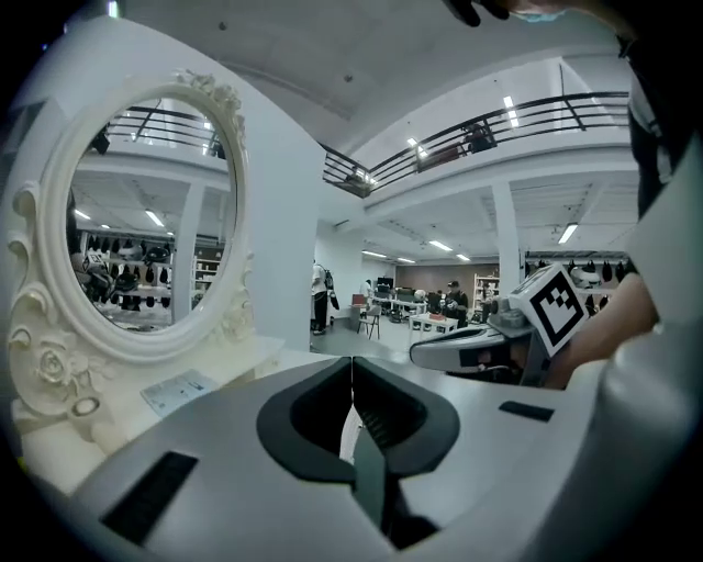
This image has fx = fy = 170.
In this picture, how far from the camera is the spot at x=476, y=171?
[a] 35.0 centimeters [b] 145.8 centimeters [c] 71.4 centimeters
b

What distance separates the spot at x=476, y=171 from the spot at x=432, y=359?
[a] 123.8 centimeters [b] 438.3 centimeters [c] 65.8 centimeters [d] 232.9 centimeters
d

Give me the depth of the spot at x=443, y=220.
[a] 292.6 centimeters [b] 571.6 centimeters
a

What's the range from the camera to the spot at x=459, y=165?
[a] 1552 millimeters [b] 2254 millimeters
a

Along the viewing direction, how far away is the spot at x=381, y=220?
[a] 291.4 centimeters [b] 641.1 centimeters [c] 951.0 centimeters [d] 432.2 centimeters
a

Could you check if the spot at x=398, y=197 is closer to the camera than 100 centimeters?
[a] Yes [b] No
b

